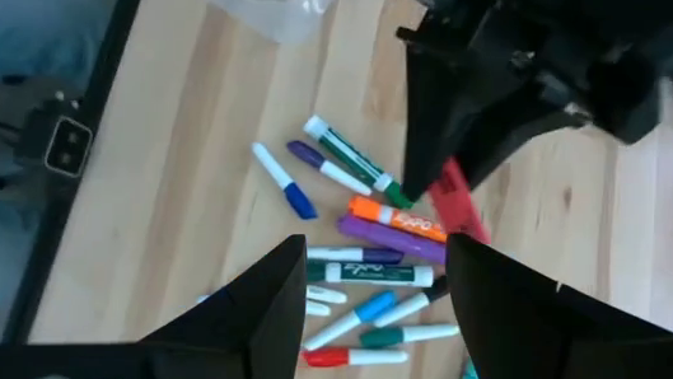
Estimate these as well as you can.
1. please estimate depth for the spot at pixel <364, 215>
36.5 cm.
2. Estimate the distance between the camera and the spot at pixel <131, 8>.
39.6 cm.
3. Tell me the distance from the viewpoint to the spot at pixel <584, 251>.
38.9 cm.
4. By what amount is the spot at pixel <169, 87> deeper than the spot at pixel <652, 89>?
20.3 cm.
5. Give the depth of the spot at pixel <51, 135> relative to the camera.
31.9 cm.
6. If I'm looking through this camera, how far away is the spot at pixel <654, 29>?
13.4 cm.
